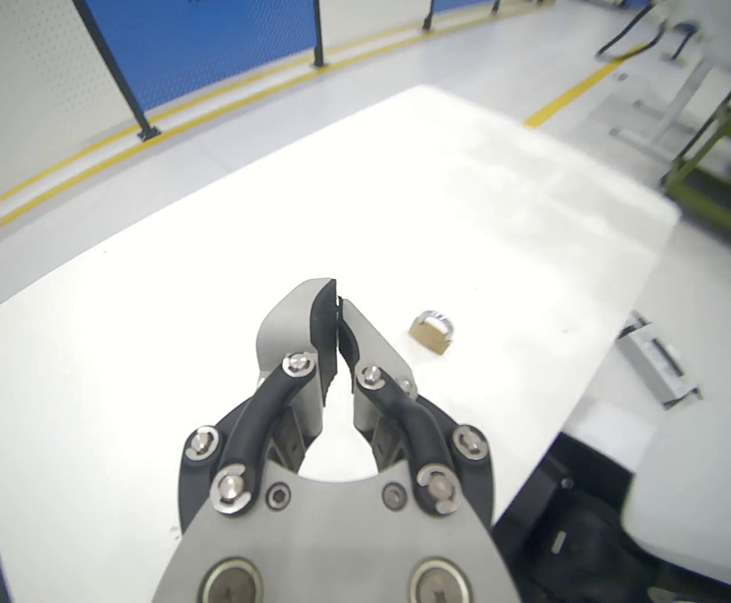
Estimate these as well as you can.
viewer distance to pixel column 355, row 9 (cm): 203.7
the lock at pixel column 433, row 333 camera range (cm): 28.6
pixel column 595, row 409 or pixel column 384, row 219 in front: pixel column 384, row 219
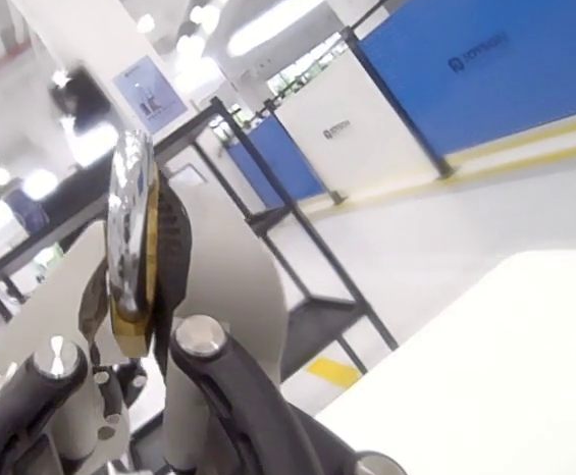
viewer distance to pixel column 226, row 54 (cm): 647.3
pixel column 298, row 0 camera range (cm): 637.6
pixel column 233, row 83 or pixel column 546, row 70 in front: pixel column 546, row 70
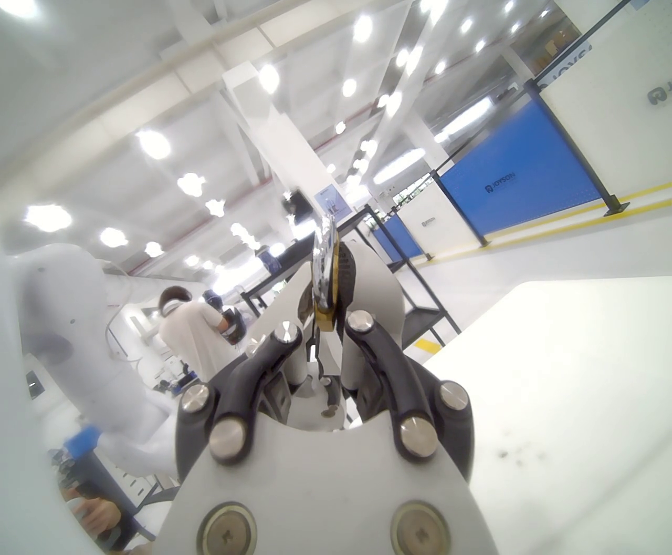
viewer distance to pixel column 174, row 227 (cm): 492.2
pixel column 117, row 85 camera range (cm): 253.9
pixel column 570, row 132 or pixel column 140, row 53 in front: pixel column 570, row 132
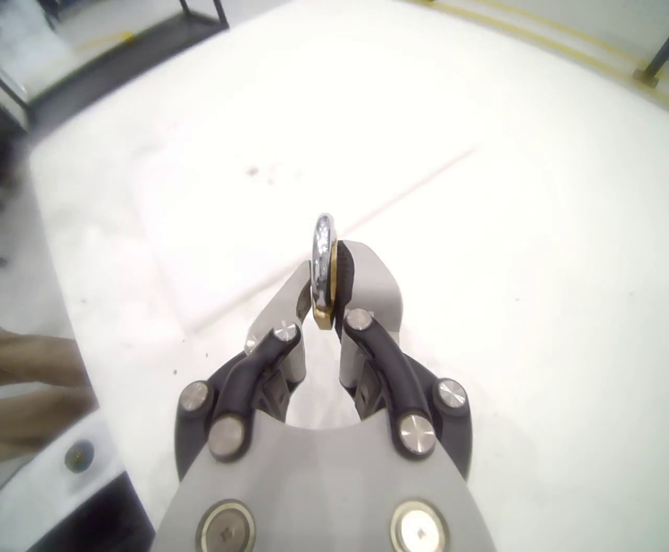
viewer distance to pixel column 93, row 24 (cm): 214.1
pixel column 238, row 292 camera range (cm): 19.2
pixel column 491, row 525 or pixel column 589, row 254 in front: pixel column 491, row 525
